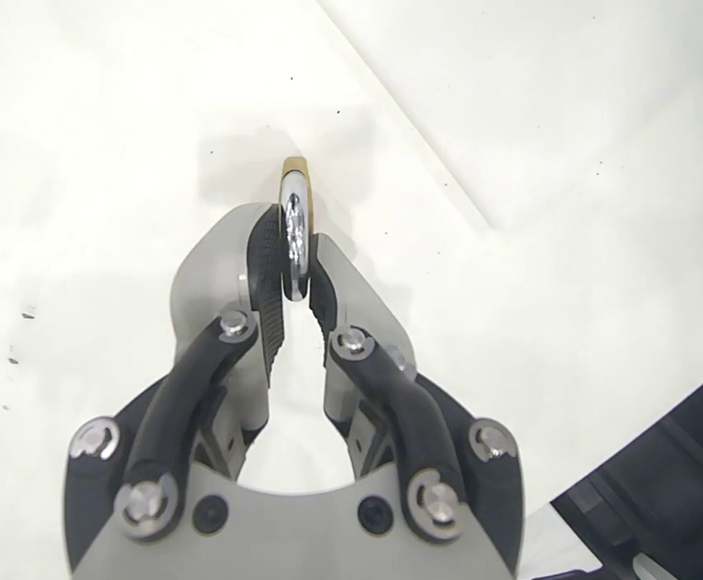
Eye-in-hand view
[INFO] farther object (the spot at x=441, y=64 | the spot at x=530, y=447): the spot at x=530, y=447
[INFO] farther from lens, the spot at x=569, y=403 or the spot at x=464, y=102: the spot at x=569, y=403
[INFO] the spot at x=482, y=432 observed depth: 89 mm
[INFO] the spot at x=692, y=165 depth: 185 mm
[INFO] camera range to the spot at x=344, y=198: 160 mm
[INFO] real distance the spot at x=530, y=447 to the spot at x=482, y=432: 166 mm
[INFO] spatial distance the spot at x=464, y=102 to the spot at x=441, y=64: 18 mm
